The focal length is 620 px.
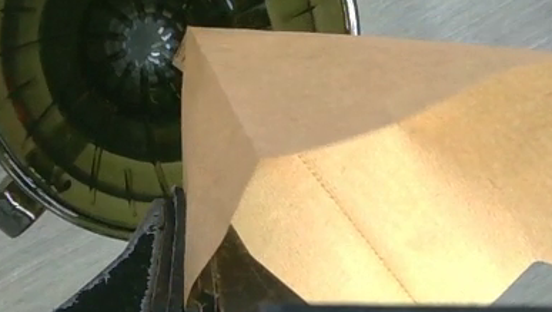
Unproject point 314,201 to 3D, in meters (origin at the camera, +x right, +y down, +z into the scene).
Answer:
(0.009, 0.011, 0.158)

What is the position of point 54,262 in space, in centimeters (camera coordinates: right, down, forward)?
(-12.3, 6.0, 33.3)

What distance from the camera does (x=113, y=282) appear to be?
0.090 metres

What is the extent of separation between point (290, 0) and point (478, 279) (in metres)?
0.092

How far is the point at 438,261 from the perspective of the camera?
16.3 centimetres

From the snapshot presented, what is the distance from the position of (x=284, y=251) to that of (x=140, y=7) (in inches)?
4.43

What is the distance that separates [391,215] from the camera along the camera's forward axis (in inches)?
6.25

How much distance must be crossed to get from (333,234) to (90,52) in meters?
0.106

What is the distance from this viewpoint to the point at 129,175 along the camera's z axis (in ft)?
0.611

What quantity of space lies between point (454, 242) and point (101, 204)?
0.094m

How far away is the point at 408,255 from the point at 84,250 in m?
0.224

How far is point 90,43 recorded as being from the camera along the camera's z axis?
0.206 metres

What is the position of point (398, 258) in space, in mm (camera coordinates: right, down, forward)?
(31, 26, 163)

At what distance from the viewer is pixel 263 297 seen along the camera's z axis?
87mm

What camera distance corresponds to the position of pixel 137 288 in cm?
8.8

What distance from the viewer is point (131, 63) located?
0.747 ft

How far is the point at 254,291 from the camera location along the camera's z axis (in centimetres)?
8.9
